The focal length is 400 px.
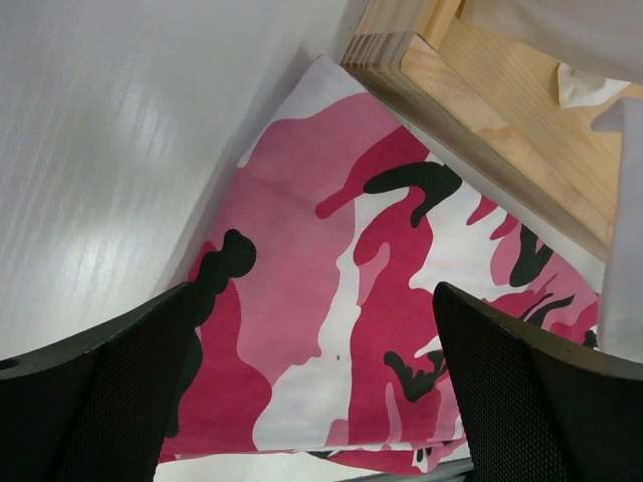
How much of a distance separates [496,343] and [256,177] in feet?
0.434

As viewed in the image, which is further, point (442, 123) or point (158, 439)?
point (442, 123)

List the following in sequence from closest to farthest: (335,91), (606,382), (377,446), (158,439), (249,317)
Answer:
(606,382), (158,439), (335,91), (249,317), (377,446)

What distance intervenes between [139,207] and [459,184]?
16.7cm

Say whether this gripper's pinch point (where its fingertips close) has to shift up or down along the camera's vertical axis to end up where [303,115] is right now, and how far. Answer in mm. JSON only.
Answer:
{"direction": "up", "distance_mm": 77}

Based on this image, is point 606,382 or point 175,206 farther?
point 175,206

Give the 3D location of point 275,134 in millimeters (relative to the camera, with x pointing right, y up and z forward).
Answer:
(-22, 51, 185)

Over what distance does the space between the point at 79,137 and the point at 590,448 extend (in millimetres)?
189

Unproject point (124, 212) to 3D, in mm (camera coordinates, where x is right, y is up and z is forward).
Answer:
(-90, 14, 179)

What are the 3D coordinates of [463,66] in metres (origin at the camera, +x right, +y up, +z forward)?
(0.089, 0.111, 0.246)

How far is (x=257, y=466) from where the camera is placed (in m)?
0.292

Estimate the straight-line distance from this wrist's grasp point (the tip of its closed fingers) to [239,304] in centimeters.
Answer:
6.6

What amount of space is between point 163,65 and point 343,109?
8.0cm

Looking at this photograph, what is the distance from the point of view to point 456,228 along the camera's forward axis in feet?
0.816

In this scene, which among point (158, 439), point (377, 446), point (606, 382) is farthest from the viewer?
point (377, 446)

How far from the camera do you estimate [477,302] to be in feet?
0.392

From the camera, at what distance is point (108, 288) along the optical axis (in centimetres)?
18.7

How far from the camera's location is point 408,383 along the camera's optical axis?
1.035ft

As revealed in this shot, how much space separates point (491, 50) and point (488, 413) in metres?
0.237

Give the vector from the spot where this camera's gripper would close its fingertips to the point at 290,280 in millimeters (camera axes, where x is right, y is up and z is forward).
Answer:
(-14, -2, 67)

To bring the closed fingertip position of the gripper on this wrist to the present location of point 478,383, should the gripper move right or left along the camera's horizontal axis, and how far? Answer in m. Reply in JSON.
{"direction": "right", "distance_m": 0.046}

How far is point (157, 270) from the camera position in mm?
197

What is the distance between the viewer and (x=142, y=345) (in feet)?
0.333

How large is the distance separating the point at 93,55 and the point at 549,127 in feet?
1.046

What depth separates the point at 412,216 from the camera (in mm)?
231

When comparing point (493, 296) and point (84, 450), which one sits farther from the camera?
point (493, 296)

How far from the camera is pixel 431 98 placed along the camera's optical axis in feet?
0.605
